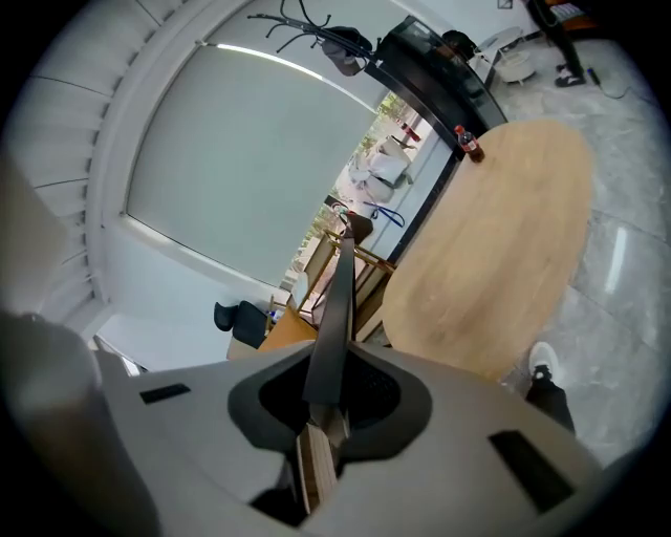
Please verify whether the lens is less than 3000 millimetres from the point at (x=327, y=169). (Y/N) Y
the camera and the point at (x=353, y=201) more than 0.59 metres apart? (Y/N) Y
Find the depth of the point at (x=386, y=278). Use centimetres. about 126.6 centimetres
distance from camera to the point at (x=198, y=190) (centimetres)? about 94.5 centimetres
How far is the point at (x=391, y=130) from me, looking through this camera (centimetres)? about 101.7 centimetres
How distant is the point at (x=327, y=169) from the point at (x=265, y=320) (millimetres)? about 1200 millimetres
